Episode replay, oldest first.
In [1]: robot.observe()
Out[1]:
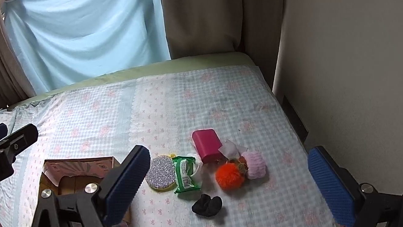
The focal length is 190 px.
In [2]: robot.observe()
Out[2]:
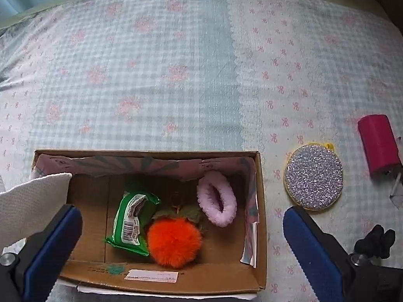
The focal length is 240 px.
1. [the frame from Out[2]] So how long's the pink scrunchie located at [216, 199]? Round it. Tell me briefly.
8 cm or so.
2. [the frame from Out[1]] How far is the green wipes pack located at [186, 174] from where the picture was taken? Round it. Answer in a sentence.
It's roughly 44 cm from the lens.
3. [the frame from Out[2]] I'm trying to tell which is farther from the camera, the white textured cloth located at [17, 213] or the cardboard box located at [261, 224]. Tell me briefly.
Farther: the cardboard box
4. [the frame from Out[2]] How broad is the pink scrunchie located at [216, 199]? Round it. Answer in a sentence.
I'd put it at 5 cm.
